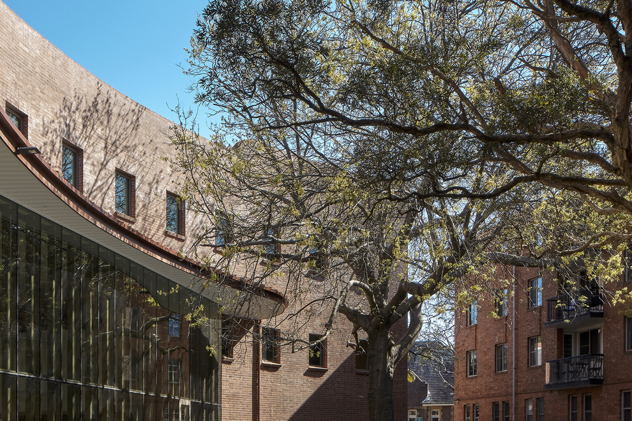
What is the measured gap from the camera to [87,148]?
26.5 metres

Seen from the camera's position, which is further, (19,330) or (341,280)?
(341,280)

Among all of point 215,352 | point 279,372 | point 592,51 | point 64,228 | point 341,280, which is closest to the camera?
point 592,51

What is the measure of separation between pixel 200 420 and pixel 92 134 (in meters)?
9.26

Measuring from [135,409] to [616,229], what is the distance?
1222 cm

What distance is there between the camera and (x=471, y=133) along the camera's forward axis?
14631 mm

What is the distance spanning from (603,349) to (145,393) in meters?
22.4

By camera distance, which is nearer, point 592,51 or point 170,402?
point 592,51

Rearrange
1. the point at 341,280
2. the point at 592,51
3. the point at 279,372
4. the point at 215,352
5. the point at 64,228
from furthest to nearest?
the point at 279,372
the point at 215,352
the point at 341,280
the point at 64,228
the point at 592,51

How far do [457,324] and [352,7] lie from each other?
36448 mm

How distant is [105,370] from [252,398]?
11956 millimetres

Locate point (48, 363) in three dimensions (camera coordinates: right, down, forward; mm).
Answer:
(-5346, 3075, 20126)

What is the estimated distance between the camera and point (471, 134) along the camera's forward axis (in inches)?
584

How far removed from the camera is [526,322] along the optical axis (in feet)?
154

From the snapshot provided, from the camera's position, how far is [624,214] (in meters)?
19.8

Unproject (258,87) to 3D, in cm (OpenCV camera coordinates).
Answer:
(-91, -196, 1614)

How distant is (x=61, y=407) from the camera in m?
20.6

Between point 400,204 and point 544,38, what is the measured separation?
439 centimetres

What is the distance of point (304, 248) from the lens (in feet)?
71.7

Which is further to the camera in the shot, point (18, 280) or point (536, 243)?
point (536, 243)

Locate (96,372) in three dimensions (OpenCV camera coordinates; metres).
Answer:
(-4.93, 3.64, 22.68)

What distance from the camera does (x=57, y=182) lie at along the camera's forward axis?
1705cm

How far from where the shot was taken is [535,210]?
21.4m
